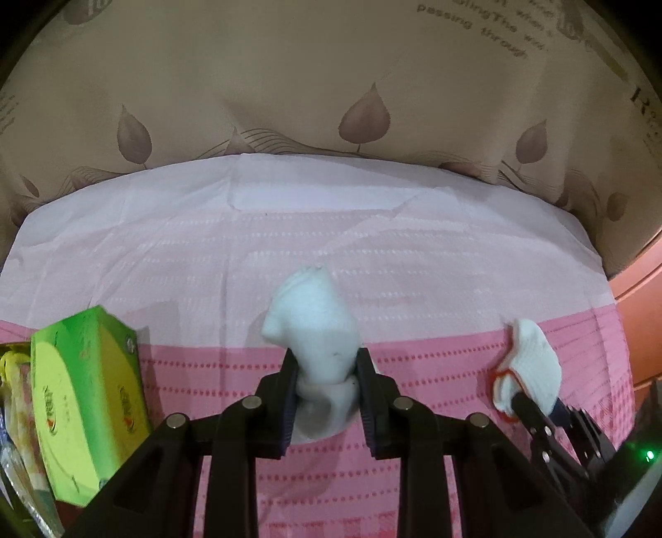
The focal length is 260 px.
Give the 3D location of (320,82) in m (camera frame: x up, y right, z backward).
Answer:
(0.183, -0.006, -0.176)

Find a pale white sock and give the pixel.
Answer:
[315,323]

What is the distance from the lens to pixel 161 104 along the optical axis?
18.3 cm

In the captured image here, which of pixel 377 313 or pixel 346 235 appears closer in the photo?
pixel 377 313

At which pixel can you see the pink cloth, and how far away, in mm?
(414, 269), 214 mm

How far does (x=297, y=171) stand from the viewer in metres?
0.250

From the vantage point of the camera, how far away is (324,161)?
0.851 feet

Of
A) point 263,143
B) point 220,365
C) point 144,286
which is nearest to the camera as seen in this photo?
point 220,365

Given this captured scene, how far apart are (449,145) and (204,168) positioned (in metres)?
0.284

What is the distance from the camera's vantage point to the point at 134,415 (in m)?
0.116

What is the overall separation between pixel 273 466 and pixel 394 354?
0.119 m

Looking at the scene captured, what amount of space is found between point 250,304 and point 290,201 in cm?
10.9

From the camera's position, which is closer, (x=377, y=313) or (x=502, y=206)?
(x=377, y=313)

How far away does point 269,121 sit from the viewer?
22.4 cm

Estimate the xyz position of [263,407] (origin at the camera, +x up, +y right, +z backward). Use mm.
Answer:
(-40, -21, -74)

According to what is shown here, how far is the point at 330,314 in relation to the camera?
4.35 inches

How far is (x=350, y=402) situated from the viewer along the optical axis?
9.2 cm

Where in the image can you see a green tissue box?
(87, 397)

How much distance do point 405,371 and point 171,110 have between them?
0.346 metres

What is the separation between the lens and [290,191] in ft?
0.785

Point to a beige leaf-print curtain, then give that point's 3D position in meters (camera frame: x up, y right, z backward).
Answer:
(331, 83), at (0.181, 0.004, -0.175)
